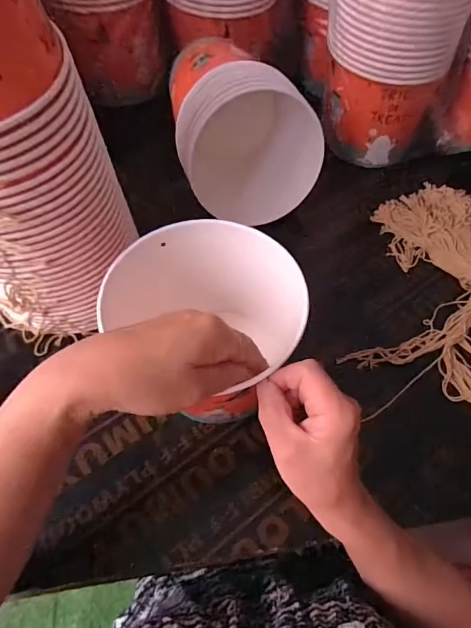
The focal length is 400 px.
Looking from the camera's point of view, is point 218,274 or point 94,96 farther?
point 94,96

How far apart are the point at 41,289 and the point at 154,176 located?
1.269ft

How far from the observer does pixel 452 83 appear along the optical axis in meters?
0.538

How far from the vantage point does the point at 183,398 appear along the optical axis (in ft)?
0.814

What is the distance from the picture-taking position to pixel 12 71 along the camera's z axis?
28.9cm

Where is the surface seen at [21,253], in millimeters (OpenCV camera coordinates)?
(-168, -45, 368)

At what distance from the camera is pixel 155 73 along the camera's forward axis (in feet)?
2.176

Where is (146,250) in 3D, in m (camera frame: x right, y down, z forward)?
(-0.073, -0.053, 0.384)

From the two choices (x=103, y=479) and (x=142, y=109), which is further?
(x=142, y=109)

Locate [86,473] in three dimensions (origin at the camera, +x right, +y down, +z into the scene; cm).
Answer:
(-13.6, 15.7, 39.4)

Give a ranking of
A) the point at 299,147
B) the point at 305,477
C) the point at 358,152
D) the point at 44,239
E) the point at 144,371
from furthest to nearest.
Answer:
1. the point at 358,152
2. the point at 299,147
3. the point at 44,239
4. the point at 305,477
5. the point at 144,371

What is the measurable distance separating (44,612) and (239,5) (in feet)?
4.318

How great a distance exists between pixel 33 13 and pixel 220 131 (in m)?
0.262

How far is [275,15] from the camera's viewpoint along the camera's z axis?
63.1cm

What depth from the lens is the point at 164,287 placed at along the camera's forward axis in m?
0.397

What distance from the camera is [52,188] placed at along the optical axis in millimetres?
355

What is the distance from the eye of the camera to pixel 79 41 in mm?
616

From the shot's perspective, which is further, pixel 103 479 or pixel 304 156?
pixel 304 156

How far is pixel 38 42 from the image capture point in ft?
0.991

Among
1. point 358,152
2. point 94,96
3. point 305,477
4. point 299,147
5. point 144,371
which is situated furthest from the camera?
point 94,96

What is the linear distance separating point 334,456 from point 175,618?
0.535 feet

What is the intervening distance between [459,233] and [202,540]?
481 millimetres

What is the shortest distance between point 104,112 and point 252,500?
0.602 metres
